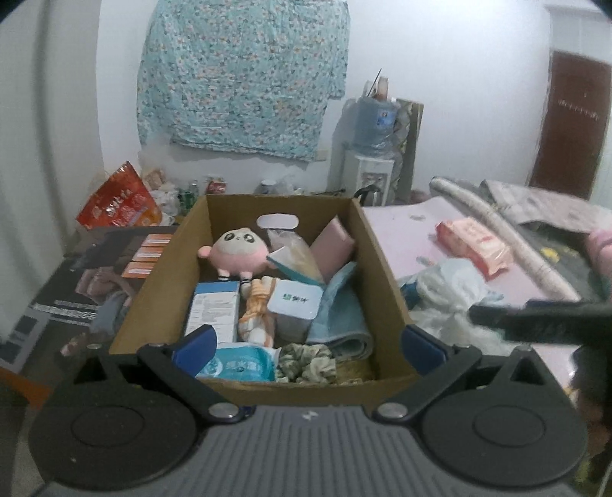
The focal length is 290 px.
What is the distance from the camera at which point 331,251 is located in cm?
46.5

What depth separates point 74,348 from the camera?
344 millimetres

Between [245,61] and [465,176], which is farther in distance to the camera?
[465,176]

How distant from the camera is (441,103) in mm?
1751

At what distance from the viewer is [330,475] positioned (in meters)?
0.039

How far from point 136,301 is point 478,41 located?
103.27 inches

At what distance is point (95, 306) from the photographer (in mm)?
432

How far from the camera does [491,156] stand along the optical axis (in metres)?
2.065

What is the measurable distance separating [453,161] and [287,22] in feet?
5.379

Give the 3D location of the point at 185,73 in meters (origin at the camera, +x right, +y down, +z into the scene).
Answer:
(-0.780, -1.147, 1.373)

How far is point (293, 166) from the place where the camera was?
1.897m

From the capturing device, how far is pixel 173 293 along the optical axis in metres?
0.327

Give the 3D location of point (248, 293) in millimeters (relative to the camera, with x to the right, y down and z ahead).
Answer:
(-88, 51, 393)

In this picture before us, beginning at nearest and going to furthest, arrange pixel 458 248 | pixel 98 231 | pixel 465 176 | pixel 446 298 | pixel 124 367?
1. pixel 124 367
2. pixel 446 298
3. pixel 458 248
4. pixel 98 231
5. pixel 465 176

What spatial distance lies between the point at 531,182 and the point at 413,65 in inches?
71.31

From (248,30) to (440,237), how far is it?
1698mm

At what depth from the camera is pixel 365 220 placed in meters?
0.431

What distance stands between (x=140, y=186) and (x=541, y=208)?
176.4 centimetres

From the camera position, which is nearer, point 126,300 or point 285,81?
point 126,300

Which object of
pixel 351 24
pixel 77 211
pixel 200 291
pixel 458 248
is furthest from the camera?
pixel 351 24

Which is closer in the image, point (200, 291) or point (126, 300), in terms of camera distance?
point (200, 291)

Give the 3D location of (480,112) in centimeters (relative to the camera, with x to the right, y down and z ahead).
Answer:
(140.5, -119.8, 182.4)

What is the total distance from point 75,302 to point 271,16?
1.843m
